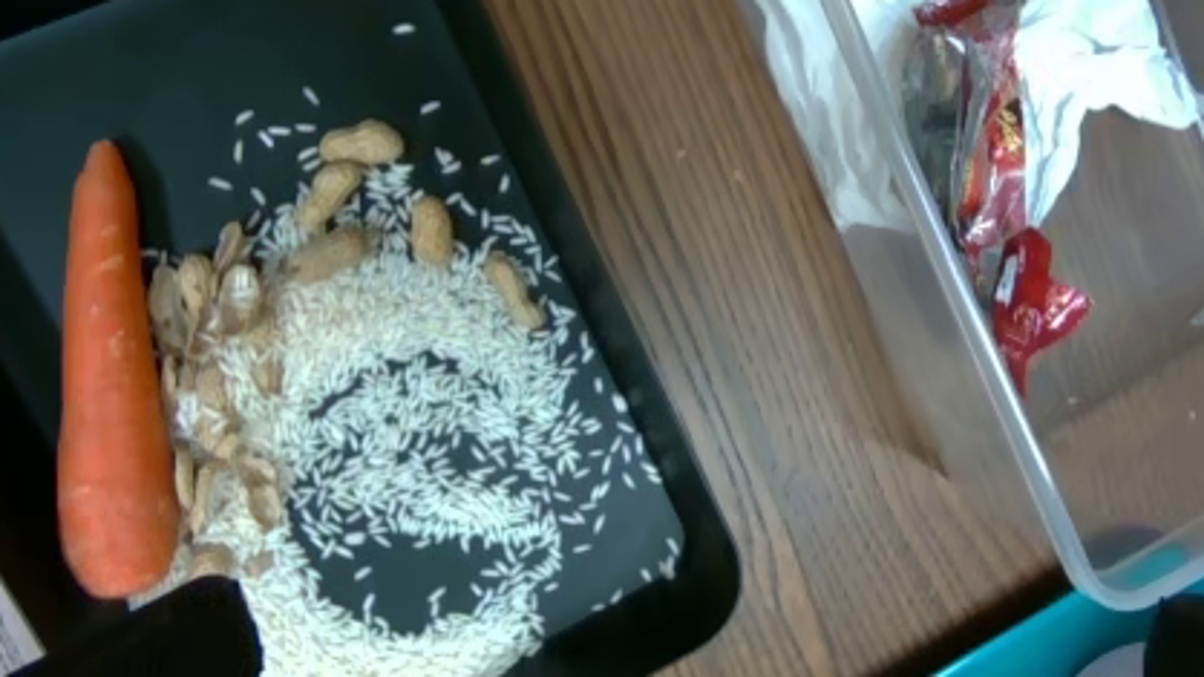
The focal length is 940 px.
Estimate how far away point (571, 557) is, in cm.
32.8
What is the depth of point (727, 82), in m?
0.336
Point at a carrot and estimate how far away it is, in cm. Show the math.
Location: (119, 514)
Edges: (118, 157), (118, 597)
Size in pixels = 597 - 157 = 440 px
Real size: about 13.1 cm
Depth = focal length * real size / size in pixels = 940 * 13.1 / 440 = 28.0 cm
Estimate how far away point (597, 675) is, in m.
0.313
